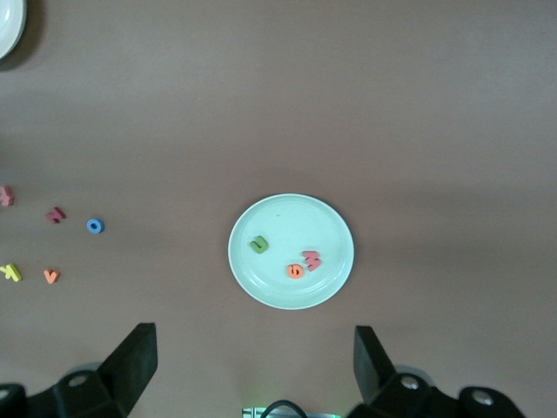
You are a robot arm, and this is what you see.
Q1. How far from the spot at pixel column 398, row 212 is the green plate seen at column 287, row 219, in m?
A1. 0.173

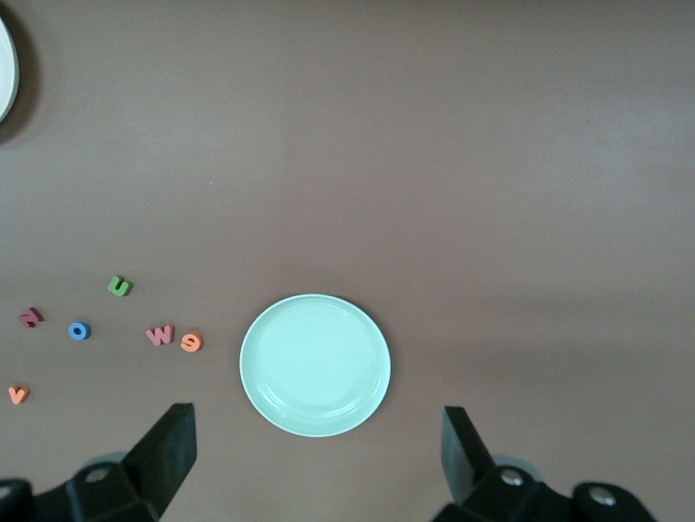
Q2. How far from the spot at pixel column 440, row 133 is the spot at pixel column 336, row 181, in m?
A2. 0.142

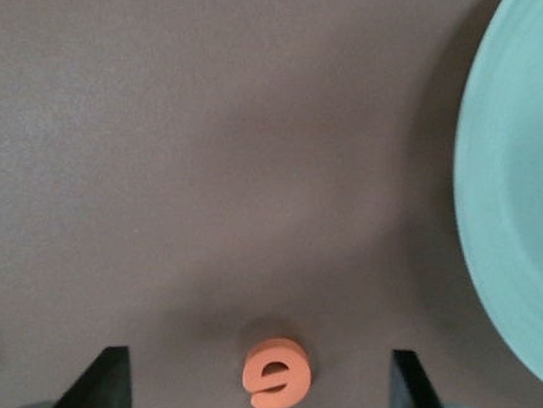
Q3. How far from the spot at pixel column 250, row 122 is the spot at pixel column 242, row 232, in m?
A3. 0.040

